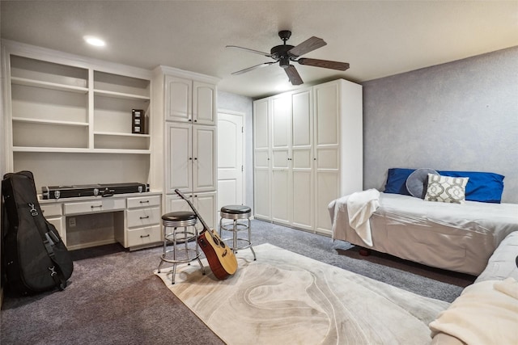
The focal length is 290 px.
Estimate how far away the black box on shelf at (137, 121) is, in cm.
375.0
